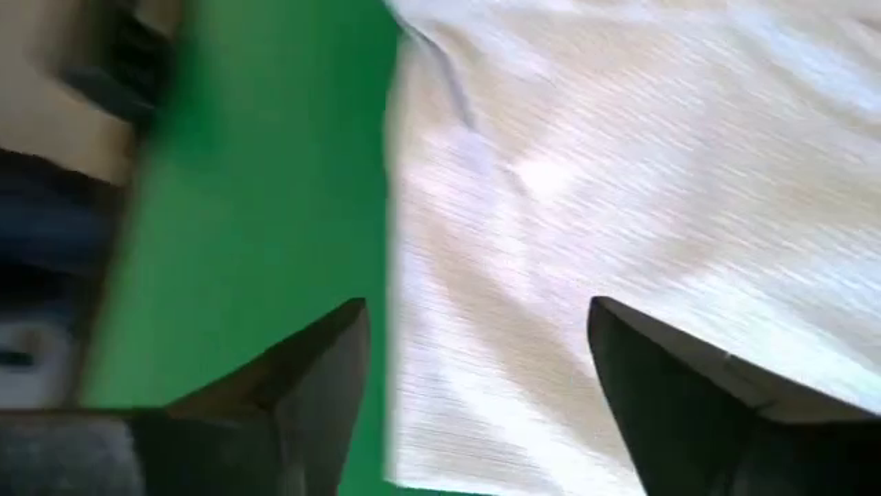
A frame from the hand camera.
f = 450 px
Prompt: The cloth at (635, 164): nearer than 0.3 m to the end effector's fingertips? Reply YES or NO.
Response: YES

